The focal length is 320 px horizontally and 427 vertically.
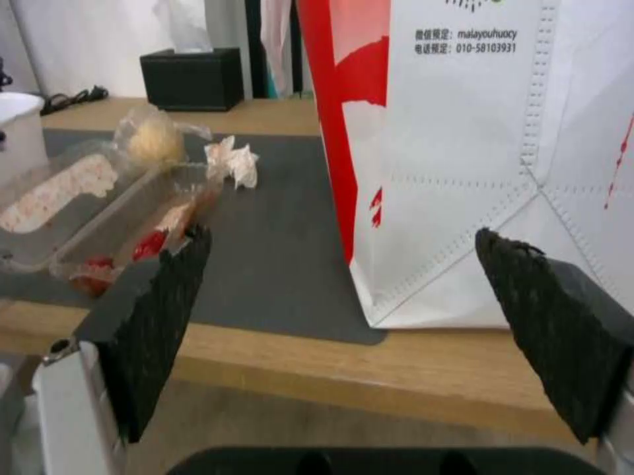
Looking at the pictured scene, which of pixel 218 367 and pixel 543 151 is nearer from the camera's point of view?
pixel 543 151

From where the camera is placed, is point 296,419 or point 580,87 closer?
point 580,87

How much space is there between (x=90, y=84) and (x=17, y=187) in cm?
67.4

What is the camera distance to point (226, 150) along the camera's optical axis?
1.568 ft

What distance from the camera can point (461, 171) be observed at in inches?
8.45

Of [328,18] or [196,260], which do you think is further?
[328,18]

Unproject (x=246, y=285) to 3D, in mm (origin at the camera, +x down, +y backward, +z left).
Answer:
(37, -313, 72)

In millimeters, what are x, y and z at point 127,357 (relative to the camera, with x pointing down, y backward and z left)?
(21, -73, 44)

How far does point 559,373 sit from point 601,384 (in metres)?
0.01

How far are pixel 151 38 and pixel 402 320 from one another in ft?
2.94

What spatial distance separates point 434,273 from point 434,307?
0.03 meters

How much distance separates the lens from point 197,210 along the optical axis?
1.306 ft

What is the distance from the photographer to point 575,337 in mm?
81

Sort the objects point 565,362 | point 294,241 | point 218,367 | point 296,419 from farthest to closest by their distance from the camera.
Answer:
point 296,419 → point 294,241 → point 218,367 → point 565,362

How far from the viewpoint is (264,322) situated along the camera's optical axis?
0.28m

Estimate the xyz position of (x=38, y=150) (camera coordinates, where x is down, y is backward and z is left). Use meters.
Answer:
(-0.085, -0.424, 0.376)

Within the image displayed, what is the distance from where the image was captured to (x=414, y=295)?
252 mm

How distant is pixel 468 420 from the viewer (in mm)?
233

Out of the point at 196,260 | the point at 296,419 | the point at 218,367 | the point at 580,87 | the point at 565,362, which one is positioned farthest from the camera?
the point at 296,419

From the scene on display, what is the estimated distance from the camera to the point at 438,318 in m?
0.26

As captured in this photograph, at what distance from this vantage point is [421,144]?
21.5 cm

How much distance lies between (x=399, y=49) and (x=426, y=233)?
96mm

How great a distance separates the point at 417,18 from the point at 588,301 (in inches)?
6.29
